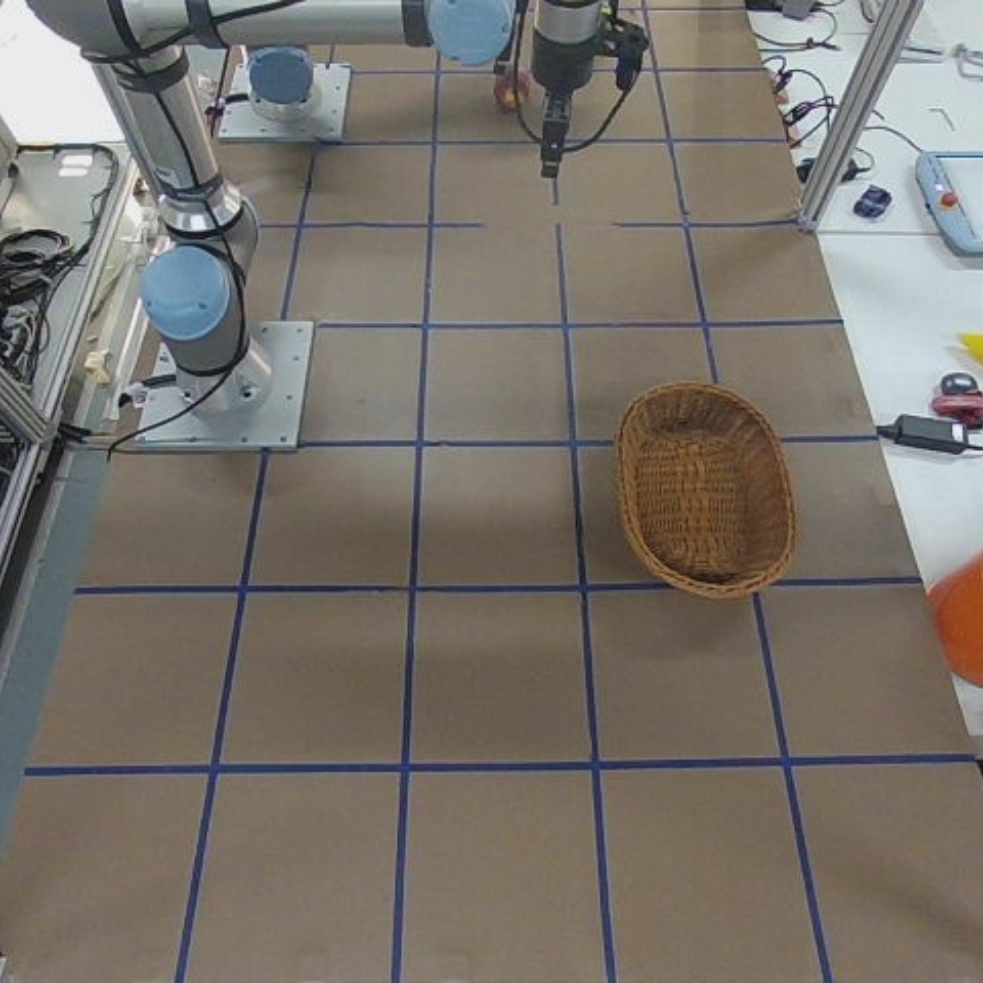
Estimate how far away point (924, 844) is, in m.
0.898
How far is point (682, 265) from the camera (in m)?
1.369
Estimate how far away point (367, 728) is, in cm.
97.3
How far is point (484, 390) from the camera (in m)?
1.231
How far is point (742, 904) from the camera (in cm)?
87.0
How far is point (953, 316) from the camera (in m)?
1.406
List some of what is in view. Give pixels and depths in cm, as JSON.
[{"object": "aluminium frame post", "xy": [887, 48], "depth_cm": 110.0}, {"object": "black power adapter", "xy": [910, 426], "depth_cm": 125.9}]
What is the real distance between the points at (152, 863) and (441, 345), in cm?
84.9
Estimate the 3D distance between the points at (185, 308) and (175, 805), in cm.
64.3
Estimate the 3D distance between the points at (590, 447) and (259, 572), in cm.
53.2
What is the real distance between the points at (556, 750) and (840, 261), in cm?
111.3
